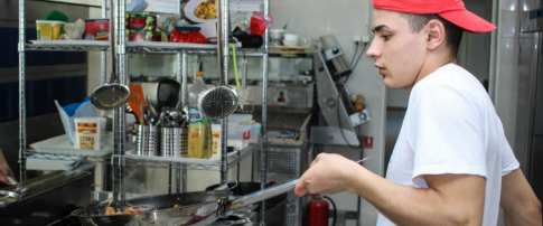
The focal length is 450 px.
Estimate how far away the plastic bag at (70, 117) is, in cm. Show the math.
Endpoints: (56, 99), (73, 145)
Actual span: about 22.1 cm
Apparent span = sqrt((73 - 56)^2 + (145 - 99)^2) = 49 px
Distance = focal length * actual span / apparent span = 450 * 22.1 / 49 = 203.0 cm
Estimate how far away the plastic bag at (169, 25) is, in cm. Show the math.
Endpoints: (157, 19), (180, 19)
Actual span: about 9.4 cm
Apparent span = 180 - 157 = 23 px
Distance = focal length * actual span / apparent span = 450 * 9.4 / 23 = 183.9 cm
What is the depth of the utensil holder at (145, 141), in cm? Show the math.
Endpoints: (147, 125), (147, 155)
Actual span: about 11.5 cm
Apparent span = 155 - 125 = 30 px
Distance = focal length * actual span / apparent span = 450 * 11.5 / 30 = 172.5 cm
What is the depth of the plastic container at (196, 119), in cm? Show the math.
Endpoints: (200, 61), (199, 158)
Actual span: about 36.3 cm
Apparent span = sqrt((200 - 199)^2 + (158 - 61)^2) = 97 px
Distance = focal length * actual span / apparent span = 450 * 36.3 / 97 = 168.4 cm
